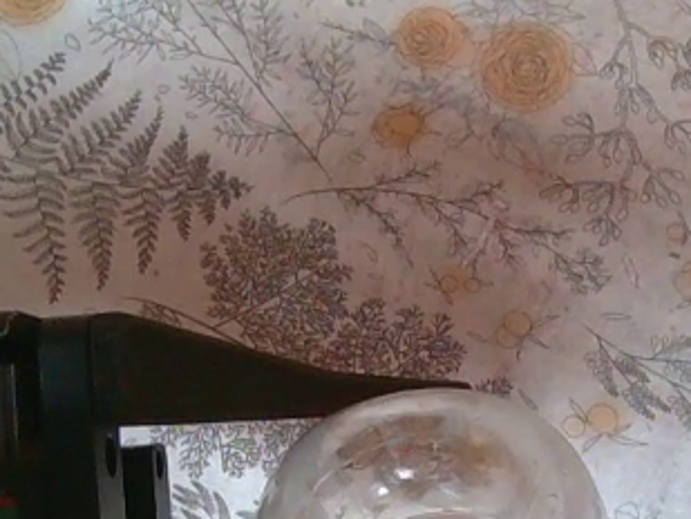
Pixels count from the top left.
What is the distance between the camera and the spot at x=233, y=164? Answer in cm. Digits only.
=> 35.9
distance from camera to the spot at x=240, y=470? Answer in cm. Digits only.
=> 32.9
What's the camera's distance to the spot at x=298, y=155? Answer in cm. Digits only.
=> 35.6
